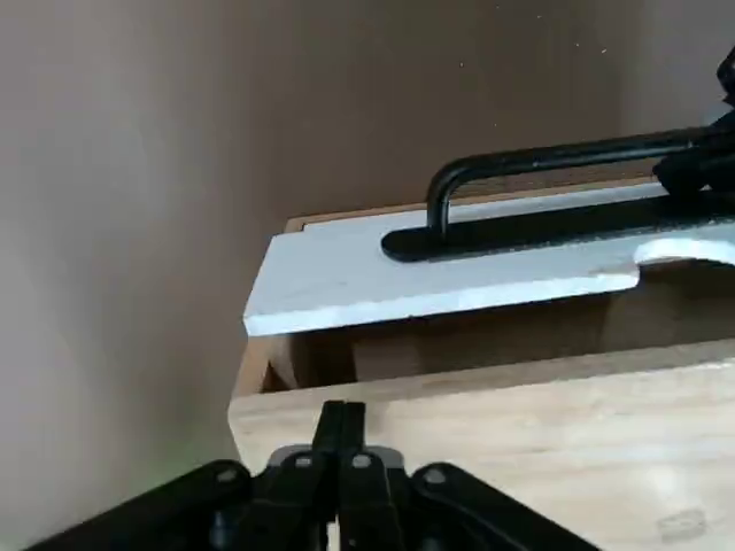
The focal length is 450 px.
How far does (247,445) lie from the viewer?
165mm

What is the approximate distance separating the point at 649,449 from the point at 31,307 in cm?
44.0

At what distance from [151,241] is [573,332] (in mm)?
304

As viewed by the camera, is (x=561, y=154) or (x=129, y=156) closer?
(x=561, y=154)

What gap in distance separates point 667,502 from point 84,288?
1.348 ft

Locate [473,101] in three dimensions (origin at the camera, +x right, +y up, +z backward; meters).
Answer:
(0.072, 0.125, -0.307)

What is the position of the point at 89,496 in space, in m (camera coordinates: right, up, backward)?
(-0.305, -0.234, -0.480)

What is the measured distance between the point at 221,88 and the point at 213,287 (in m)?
0.15

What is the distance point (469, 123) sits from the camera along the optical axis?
0.31 m

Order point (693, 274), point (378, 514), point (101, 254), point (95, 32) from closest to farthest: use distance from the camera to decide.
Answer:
point (378, 514), point (693, 274), point (95, 32), point (101, 254)

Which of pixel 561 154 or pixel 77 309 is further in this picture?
pixel 77 309

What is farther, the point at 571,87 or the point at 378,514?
the point at 571,87

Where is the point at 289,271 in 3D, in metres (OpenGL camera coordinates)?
(-0.034, 0.005, -0.193)

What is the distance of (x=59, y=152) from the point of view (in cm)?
31.1

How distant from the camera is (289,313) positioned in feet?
0.54

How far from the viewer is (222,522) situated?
0.260ft

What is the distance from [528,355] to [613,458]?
0.06 meters

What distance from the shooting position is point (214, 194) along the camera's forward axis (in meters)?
0.33

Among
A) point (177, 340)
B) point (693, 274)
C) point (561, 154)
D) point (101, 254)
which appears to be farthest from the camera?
point (177, 340)

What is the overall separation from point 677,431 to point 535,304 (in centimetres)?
8.2

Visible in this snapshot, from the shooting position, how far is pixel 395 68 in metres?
0.29

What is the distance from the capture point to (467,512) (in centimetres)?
9.0

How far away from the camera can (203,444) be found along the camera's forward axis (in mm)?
451

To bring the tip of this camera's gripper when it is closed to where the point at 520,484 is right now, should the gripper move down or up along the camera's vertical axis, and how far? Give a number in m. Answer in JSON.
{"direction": "down", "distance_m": 0.033}

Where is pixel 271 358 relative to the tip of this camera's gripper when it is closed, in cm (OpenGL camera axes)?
(-3.2, 1.9, -2.9)

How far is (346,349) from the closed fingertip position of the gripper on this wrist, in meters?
0.07

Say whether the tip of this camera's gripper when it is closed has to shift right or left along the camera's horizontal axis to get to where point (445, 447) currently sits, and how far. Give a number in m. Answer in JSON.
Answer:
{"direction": "right", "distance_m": 0.037}
